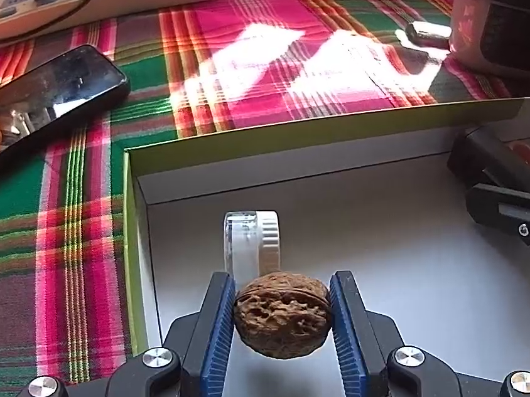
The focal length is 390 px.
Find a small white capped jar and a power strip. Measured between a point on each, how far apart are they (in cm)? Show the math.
Small white capped jar: pixel (250, 245), depth: about 12.6 cm
Power strip: pixel (98, 5), depth: about 27.4 cm
Gap across the image: about 22.3 cm
Depth gap = 27.4 - 12.6 = 14.8 cm
Total distance = sqrt(gap across the image^2 + depth gap^2) = sqrt(22.3^2 + 14.8^2) = 26.8 cm
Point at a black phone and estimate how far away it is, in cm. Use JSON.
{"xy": [11, 126], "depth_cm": 18.0}
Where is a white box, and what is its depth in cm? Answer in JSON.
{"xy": [438, 261], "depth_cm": 15.5}
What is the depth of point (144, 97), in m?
0.214
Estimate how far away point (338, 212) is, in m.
0.168
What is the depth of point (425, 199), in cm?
17.6
